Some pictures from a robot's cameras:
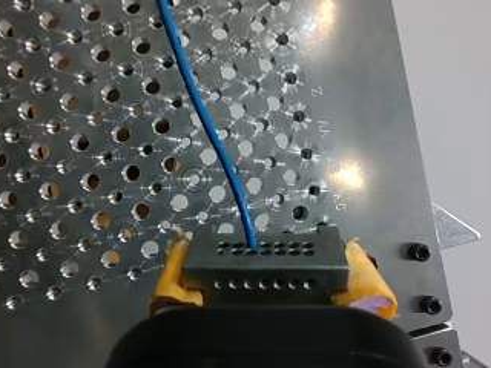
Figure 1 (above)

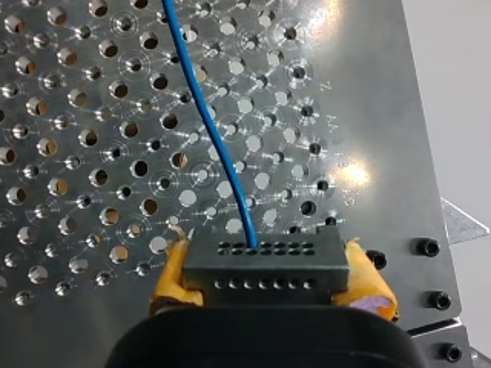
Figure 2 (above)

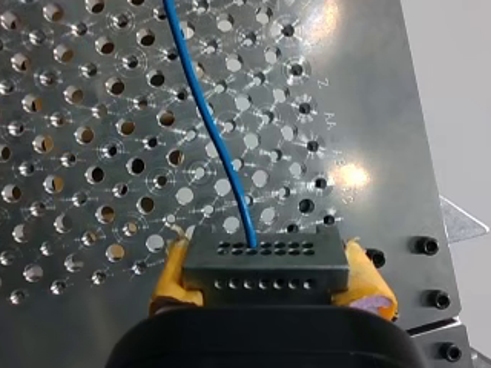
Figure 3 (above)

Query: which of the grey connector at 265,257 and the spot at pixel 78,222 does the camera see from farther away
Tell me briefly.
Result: The spot at pixel 78,222, I'd say.
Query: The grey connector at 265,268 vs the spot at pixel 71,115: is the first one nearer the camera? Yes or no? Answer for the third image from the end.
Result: yes
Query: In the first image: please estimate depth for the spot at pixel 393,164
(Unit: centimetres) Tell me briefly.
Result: Around 24.7 cm.
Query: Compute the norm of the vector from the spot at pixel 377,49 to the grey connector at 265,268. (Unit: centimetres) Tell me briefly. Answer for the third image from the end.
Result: Looks like 17.3 cm.
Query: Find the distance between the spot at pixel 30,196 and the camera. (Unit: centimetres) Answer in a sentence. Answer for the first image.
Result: The camera is 23.0 cm from the spot at pixel 30,196.
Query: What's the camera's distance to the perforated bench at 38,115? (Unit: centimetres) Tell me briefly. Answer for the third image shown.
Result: About 22.8 cm from the camera.
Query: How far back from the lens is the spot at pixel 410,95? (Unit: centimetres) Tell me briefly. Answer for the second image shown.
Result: 24.5 cm, roughly.
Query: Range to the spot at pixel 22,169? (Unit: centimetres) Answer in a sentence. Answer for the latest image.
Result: It's about 22.8 cm away.
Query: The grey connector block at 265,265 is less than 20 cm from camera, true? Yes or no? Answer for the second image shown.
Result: yes
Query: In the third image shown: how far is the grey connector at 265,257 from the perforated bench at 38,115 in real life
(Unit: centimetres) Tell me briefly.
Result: Straight line: 16.6 cm.
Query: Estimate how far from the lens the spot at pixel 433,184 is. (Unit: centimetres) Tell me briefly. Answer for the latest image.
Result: Looks like 24.6 cm.
